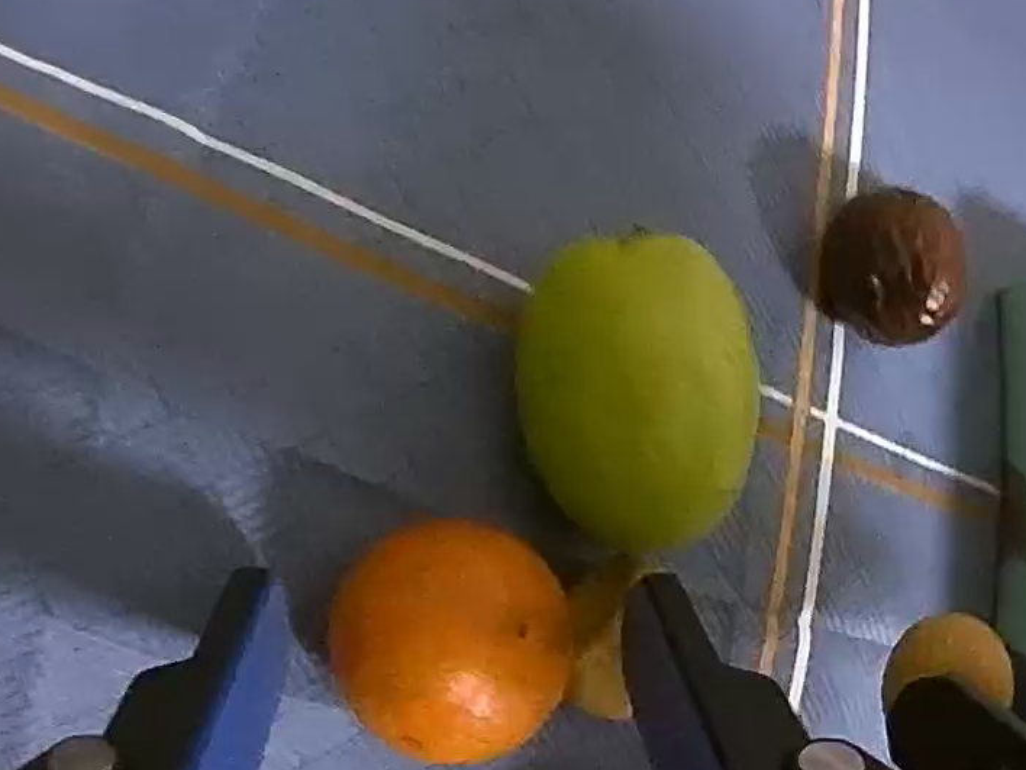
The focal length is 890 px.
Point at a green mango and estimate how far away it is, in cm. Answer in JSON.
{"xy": [636, 385], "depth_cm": 12.2}
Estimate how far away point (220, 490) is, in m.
0.127
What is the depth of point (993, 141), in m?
0.219
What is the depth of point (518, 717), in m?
0.113
